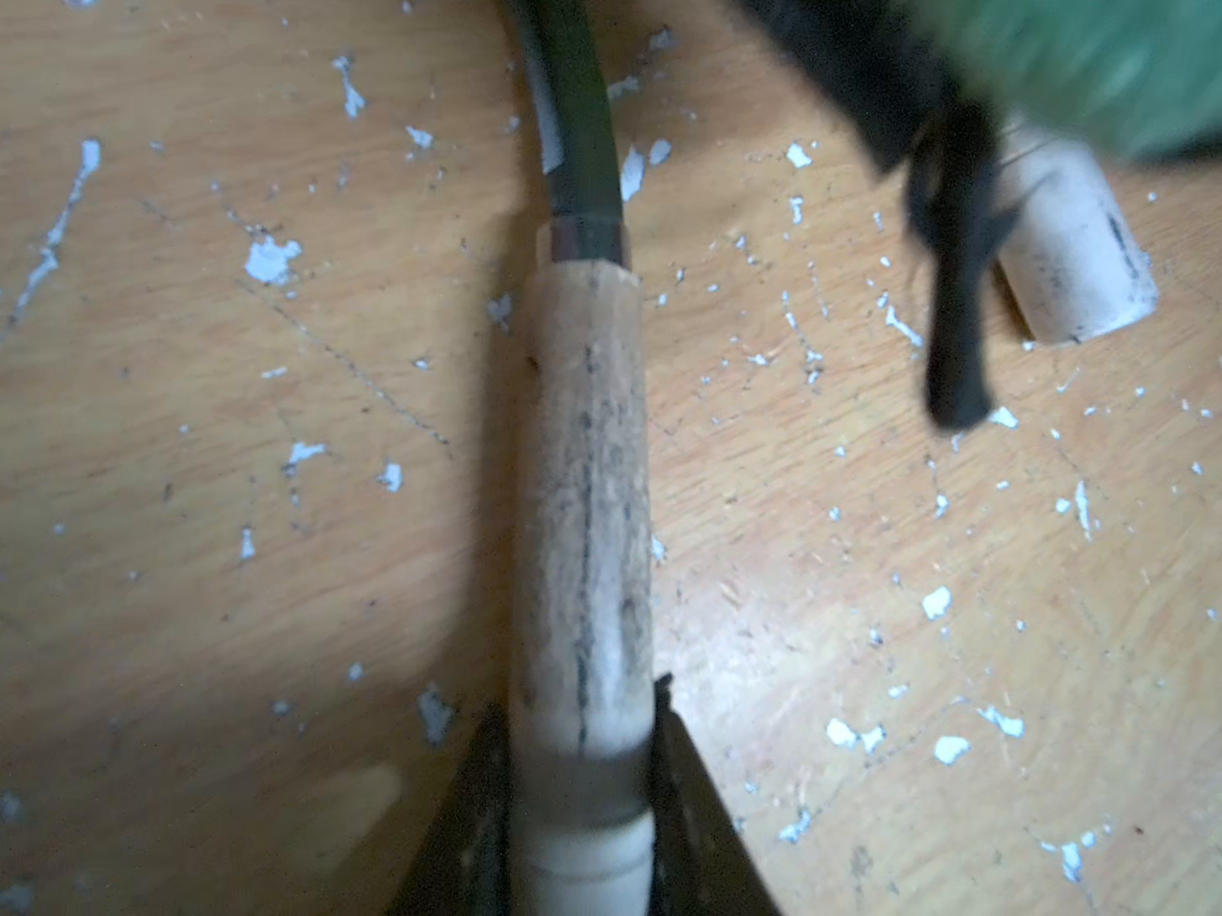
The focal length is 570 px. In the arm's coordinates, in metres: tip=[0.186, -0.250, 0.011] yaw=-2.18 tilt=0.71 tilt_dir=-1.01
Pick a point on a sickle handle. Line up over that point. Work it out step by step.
Sickle handle: at (587, 520)
Where the gripper would land: (570, 738)
Error right in the image ≈ -0.003 m
Error up in the image ≈ 0.034 m
Image right, in the arm's axes = (cos(yaw), sin(yaw)) = (cos(-2.18), sin(-2.18)) = (-0.572, -0.820)
Image up, in the arm's axes = (-sin(yaw), cos(yaw)) = (0.820, -0.572)
Move = error right * image right + error up * image up = -0.003 * (-0.572, -0.820) + 0.034 * (0.820, -0.572) = (0.030, -0.017) m
New position = tip + move = (0.186, -0.250) + (0.030, -0.017) = (0.216, -0.267) m
Distance to move = sqrt(0.030^2 + (-0.017)^2) = 0.034 m
Already lined up (within 0.02 m)? 0.034 >= 0.02, so no
